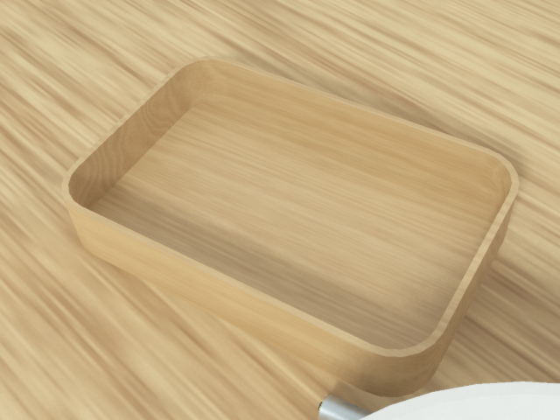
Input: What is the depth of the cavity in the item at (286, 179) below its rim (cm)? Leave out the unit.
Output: 2.8
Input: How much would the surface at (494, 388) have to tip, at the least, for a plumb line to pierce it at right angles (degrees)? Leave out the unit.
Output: 0
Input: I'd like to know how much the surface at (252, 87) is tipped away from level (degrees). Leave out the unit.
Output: 90
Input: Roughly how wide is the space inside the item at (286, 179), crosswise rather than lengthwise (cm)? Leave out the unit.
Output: 11.1
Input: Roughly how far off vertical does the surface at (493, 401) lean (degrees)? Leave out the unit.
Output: 30
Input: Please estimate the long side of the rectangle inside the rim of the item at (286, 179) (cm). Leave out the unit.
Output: 17.2
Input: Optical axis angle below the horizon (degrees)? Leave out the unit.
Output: 49
